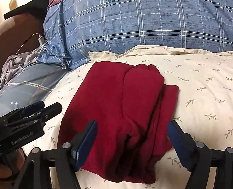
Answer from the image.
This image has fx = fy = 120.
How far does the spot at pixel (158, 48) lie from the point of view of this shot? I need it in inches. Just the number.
14.6

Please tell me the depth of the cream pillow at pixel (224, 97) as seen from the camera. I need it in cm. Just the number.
16.1

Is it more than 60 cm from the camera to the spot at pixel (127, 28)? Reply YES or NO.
NO

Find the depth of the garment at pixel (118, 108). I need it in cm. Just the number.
17.8

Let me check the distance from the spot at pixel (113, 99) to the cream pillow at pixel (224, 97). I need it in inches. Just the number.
8.8

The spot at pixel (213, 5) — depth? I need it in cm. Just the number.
20.4

